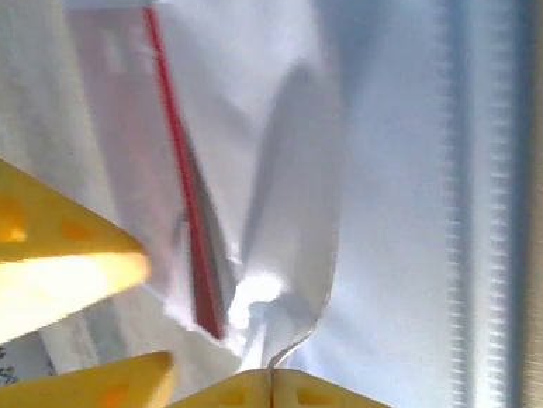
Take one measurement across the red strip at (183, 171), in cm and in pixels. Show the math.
Real size: about 8.4 cm
Endpoints: (157, 17), (211, 334)
Size in the image = sqrt((211 - 157)^2 + (334 - 17)^2) = 322 px
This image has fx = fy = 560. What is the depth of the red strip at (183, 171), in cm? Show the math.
Depth = focal length * real size / size in the image = 560 * 8.4 / 322 = 14.6 cm
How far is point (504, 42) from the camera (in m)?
0.065
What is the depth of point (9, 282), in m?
0.101
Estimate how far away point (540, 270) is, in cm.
7.0
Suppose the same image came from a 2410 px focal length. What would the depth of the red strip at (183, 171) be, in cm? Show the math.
Depth = focal length * real size / size in the image = 2410 * 8.4 / 322 = 62.9 cm
